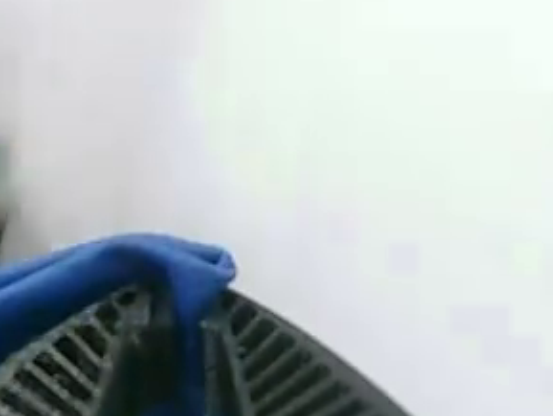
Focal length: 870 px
Give me the range from the camera to pixel (318,188).
Answer: 67.8 cm.
Can you tell how far pixel (429,14) is from the camera?
Answer: 56.4 cm.
Distance of pixel (464,307) from the lens?
Answer: 54.3 cm.
